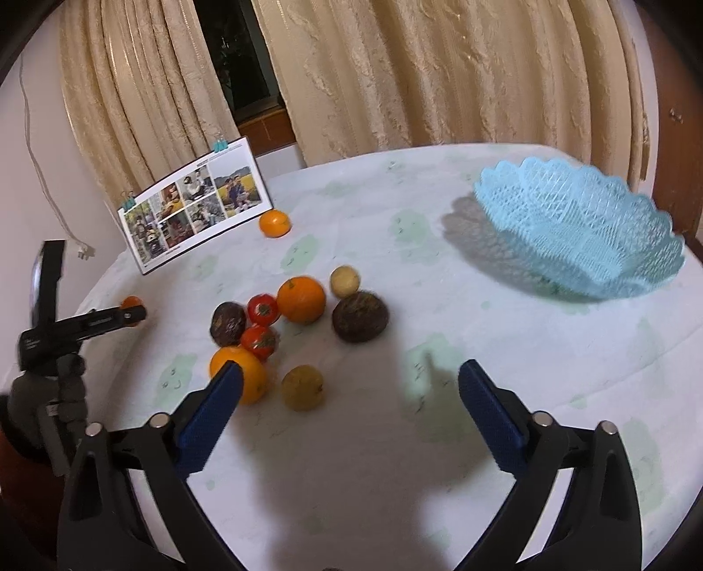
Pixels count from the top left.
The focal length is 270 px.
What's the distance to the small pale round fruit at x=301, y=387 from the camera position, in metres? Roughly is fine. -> 0.15 metres
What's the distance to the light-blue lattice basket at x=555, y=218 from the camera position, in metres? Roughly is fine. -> 0.22 metres
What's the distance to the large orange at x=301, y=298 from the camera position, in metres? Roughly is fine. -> 0.20 metres
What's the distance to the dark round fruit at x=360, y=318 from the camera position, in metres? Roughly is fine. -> 0.18 metres
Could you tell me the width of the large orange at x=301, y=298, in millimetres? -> 38 millimetres
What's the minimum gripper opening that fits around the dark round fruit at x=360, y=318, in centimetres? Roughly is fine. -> 4 centimetres
